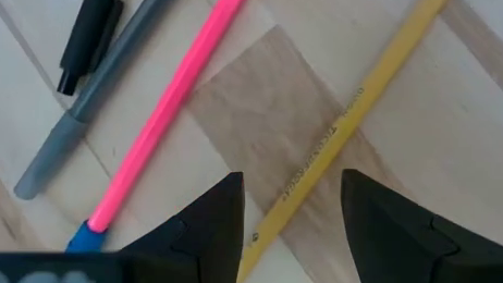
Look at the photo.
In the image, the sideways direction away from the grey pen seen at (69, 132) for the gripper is right.
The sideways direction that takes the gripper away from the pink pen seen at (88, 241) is right.
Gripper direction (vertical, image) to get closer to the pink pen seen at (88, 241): down.
